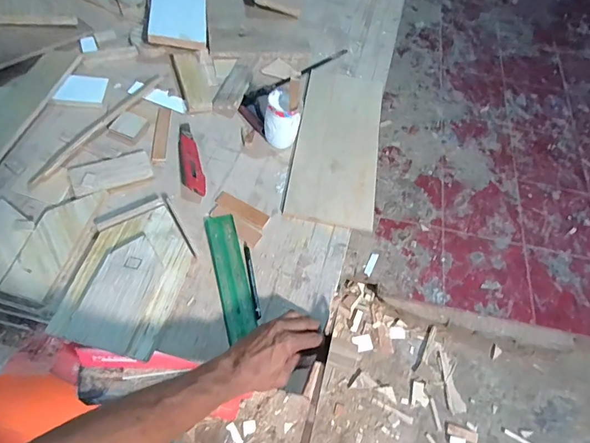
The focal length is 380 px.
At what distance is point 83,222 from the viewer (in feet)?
1.988

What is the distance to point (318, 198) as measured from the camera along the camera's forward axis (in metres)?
0.691

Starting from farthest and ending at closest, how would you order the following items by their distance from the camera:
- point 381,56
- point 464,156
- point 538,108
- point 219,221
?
point 538,108
point 464,156
point 381,56
point 219,221

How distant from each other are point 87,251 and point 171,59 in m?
0.446

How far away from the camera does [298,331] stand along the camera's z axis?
521 millimetres

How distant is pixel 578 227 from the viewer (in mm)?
1480

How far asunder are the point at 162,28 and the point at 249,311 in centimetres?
59.3

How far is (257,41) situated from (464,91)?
1.325 metres

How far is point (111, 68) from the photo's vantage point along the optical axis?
78.2 centimetres

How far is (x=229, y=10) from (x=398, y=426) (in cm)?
123.5

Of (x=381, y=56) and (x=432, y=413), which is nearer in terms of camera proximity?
(x=381, y=56)

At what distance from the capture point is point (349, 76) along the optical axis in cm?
87.1

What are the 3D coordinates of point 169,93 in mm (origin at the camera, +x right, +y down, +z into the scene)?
(-249, -254, 770)

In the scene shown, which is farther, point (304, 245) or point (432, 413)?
point (432, 413)

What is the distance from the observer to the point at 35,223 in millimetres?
597

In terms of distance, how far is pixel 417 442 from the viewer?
3.765ft

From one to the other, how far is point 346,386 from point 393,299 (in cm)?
31.7

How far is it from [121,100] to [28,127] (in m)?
0.166

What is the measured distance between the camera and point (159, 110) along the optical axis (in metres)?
0.745

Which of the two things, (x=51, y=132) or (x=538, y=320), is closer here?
(x=51, y=132)

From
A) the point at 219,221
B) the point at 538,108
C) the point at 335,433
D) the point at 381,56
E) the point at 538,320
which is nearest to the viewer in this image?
the point at 219,221

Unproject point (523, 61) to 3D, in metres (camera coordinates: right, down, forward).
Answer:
(1.181, -0.823, 1.998)

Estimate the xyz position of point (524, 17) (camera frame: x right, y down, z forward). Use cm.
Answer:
(130.7, -116.0, 220.7)
